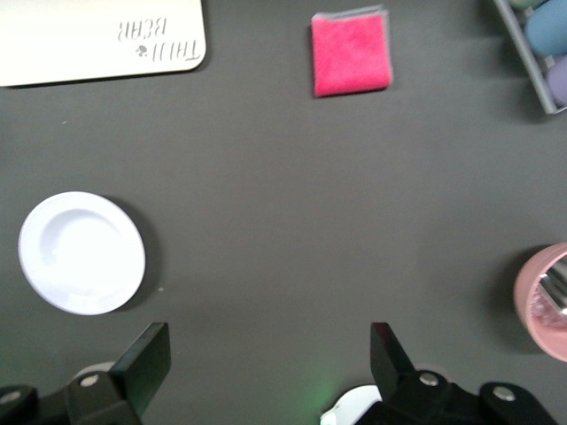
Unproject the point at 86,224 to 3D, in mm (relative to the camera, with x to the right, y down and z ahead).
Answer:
(-355, 19, 605)

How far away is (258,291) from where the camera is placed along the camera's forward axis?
619mm

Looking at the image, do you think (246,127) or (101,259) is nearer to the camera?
(246,127)

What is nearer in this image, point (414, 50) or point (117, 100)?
point (414, 50)

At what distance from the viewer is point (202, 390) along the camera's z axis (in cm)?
66.1

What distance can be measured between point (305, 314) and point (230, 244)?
185 mm

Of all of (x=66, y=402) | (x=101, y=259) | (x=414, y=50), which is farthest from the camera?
(x=101, y=259)

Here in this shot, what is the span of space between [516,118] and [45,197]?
2.675ft

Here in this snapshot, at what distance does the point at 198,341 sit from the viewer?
64.3cm

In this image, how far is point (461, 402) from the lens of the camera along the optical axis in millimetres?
100

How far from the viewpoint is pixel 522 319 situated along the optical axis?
544 millimetres

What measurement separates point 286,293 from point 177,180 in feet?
0.91

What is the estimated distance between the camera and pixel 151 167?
0.59 meters

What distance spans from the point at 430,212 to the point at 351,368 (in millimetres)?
322

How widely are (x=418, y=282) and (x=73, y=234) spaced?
0.62 meters

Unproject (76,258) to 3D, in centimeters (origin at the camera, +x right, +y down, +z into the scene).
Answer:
(-38.1, 8.2, 61.8)

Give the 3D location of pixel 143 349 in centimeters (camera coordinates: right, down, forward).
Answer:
(-5.4, 5.1, 12.8)

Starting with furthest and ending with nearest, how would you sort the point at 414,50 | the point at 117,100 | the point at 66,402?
the point at 117,100 → the point at 414,50 → the point at 66,402

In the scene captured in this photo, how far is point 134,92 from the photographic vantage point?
0.57 meters

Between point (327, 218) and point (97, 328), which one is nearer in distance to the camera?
point (327, 218)

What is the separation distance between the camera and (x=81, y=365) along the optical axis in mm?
666

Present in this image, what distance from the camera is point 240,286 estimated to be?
24.38 inches

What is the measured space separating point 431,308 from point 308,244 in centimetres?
24.9
